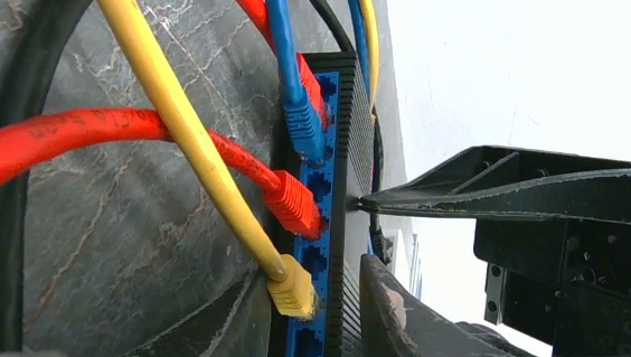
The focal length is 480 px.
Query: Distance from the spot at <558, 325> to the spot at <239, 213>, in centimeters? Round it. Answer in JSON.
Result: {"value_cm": 18}
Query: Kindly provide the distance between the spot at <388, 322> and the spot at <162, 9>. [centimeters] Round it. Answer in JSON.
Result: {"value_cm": 10}
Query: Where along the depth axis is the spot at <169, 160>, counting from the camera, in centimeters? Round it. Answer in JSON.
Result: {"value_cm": 13}
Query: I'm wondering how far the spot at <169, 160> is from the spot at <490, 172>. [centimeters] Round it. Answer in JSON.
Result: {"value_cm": 15}
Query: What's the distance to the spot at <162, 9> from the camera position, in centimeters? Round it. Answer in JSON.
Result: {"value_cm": 13}
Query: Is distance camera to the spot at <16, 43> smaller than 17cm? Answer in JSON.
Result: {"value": true}
